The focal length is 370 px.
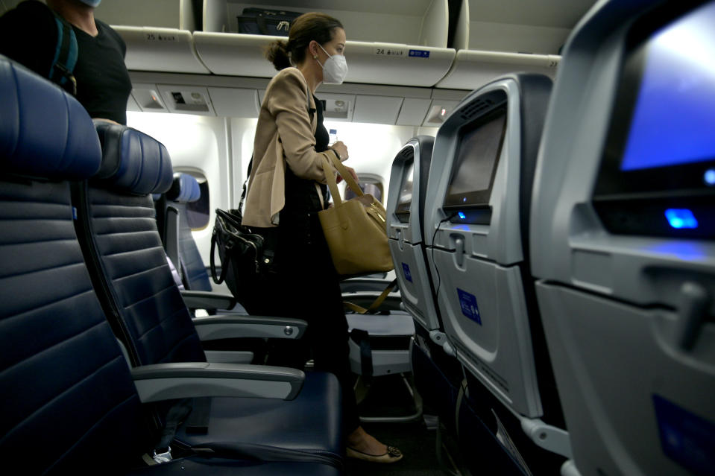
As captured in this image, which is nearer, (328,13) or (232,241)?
(232,241)

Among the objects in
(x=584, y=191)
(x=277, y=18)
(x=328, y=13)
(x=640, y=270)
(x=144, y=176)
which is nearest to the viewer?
(x=640, y=270)

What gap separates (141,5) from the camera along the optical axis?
3.48m

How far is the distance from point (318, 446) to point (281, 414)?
0.21m

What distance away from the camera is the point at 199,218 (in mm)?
4875

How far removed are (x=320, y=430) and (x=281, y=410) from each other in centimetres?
18

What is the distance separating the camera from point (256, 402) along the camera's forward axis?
1.31 metres

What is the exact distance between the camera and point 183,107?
381cm

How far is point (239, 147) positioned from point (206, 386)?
3.92 m

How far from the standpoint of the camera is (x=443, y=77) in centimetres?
331

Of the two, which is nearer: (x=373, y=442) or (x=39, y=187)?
(x=39, y=187)

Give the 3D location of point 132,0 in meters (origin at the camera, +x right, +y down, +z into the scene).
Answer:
(-2.10, -2.22, 3.46)

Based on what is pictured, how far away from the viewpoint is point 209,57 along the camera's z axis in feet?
9.97

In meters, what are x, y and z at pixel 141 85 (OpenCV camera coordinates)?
(-2.02, -1.43, 3.47)

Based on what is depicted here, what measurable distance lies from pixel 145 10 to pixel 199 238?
2.52 m

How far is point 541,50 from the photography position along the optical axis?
13.1 feet

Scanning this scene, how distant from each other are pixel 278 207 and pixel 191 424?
2.54 feet

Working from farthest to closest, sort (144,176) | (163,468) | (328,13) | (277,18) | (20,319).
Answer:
(328,13)
(277,18)
(144,176)
(163,468)
(20,319)

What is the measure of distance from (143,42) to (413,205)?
279 cm

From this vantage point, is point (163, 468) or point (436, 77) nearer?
point (163, 468)

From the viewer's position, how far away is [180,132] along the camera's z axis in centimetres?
454

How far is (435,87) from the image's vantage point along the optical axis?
3.57 meters

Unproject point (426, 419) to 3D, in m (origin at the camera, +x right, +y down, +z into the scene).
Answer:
(0.42, 1.11, 2.27)
